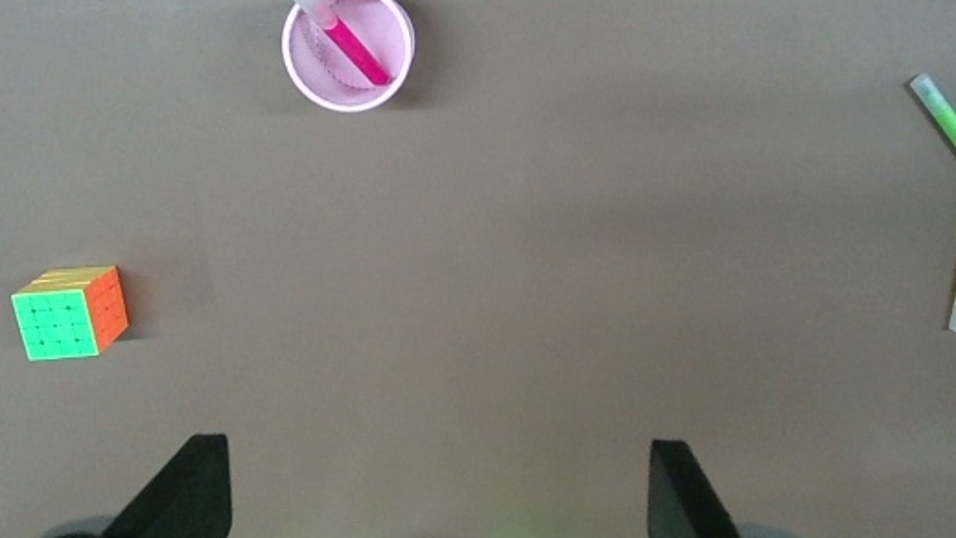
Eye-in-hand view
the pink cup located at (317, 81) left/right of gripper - Left.
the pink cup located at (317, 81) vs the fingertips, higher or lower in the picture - Higher.
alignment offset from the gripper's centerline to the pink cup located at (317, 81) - 11.7 cm left, 12.8 cm up.
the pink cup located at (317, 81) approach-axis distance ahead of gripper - 39.1 cm.
